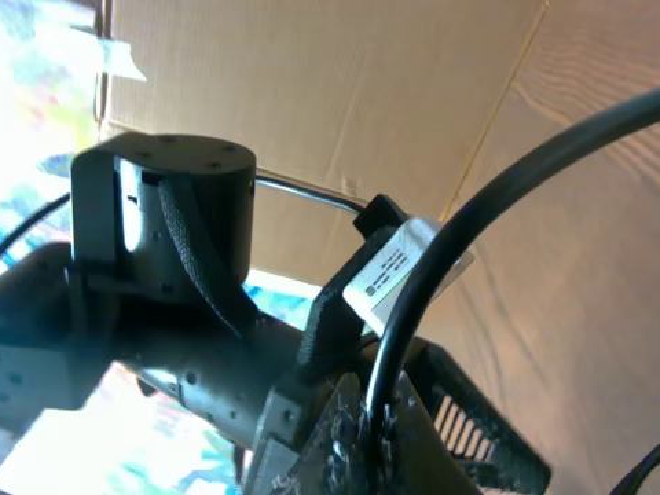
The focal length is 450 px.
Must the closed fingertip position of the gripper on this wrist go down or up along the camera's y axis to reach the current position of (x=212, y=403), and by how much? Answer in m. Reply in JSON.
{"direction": "down", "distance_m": 0.031}

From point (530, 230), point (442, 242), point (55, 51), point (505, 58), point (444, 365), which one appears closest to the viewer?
point (442, 242)

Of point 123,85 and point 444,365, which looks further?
point 123,85

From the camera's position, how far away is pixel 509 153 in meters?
0.595

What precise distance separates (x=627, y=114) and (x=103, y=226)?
0.185 meters

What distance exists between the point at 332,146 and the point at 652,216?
0.505m

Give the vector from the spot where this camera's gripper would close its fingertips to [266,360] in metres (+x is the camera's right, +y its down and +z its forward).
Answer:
(-0.033, 0.014, 0.097)

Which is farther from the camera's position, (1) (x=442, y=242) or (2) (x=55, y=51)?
(2) (x=55, y=51)

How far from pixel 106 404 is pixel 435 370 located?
110.3 centimetres

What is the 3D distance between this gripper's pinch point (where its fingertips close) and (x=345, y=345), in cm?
9.4

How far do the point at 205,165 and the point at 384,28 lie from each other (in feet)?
1.815

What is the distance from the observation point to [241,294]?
201 mm

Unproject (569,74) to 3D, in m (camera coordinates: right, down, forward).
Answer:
(0.276, -0.199, 0.491)

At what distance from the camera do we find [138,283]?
0.636 ft

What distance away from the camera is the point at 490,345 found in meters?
0.501

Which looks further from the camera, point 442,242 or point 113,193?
point 113,193

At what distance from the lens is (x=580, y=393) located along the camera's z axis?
337mm

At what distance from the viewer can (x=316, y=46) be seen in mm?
660

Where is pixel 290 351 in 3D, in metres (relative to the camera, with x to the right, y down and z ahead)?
(-0.017, 0.045, 0.197)

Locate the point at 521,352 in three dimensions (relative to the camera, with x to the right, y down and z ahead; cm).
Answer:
(19.2, 10.5, 43.4)

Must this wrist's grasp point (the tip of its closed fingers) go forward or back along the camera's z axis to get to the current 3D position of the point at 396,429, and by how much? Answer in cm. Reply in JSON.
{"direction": "back", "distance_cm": 2.2}

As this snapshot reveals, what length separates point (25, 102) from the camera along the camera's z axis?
746 millimetres

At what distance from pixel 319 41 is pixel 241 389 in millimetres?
594

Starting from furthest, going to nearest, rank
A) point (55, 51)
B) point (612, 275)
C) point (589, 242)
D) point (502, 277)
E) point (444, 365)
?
point (55, 51) > point (502, 277) > point (589, 242) > point (612, 275) > point (444, 365)

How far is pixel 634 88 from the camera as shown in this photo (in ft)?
1.227

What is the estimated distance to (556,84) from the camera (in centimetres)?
51.8

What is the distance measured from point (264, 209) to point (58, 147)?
1.173 feet
